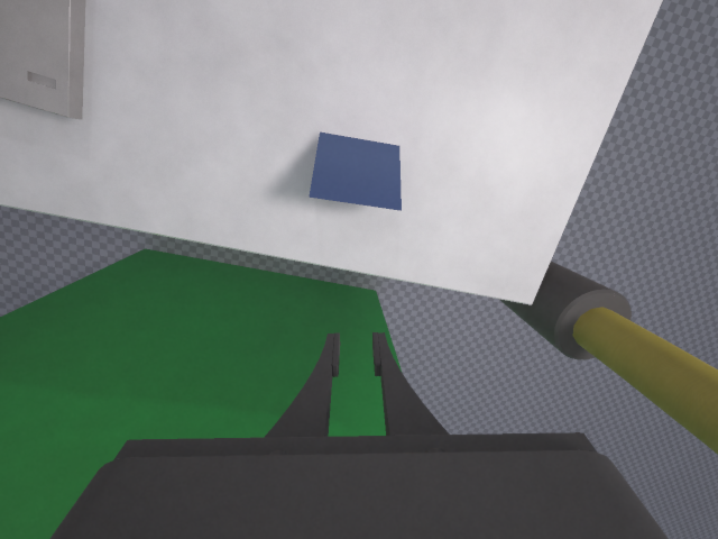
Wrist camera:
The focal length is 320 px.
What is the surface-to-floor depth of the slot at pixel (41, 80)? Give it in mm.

4 mm

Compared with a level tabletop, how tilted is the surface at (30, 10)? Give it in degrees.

0°

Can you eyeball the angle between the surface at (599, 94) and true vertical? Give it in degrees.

90°

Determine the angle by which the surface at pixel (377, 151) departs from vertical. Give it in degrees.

41°

